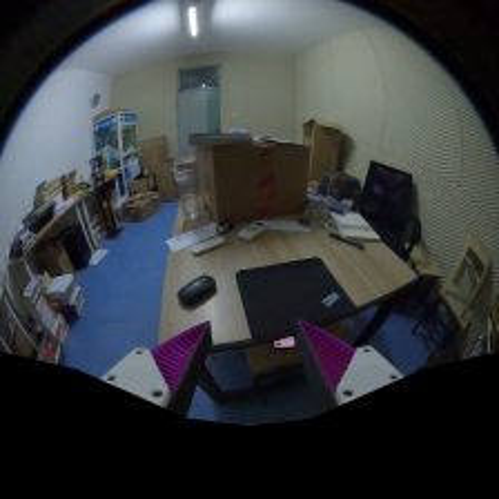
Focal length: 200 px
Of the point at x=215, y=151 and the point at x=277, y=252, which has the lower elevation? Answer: the point at x=277, y=252
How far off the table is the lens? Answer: ~13.9 inches
